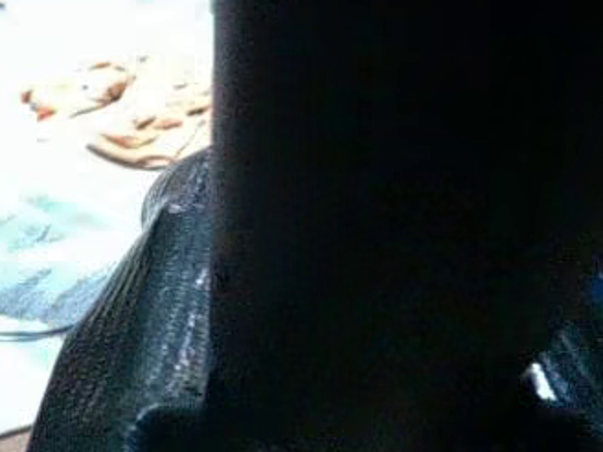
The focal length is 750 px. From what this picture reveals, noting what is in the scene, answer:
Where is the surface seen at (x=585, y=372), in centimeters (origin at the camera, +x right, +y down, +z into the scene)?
(2.3, 1.2, 6.5)

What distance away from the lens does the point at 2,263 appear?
3.768 ft

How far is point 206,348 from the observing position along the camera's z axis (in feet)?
0.206

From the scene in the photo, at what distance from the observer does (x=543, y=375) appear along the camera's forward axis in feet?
0.211

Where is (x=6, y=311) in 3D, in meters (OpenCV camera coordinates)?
(-0.425, 0.122, 1.082)

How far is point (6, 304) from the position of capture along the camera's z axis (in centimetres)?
109.3

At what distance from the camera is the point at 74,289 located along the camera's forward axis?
1.114m

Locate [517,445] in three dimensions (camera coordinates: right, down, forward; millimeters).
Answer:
(17, 18, 65)

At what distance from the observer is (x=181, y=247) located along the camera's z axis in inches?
2.68

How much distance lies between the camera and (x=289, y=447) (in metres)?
0.069

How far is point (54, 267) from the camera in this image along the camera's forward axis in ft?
3.749

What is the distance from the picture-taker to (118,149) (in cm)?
131.2
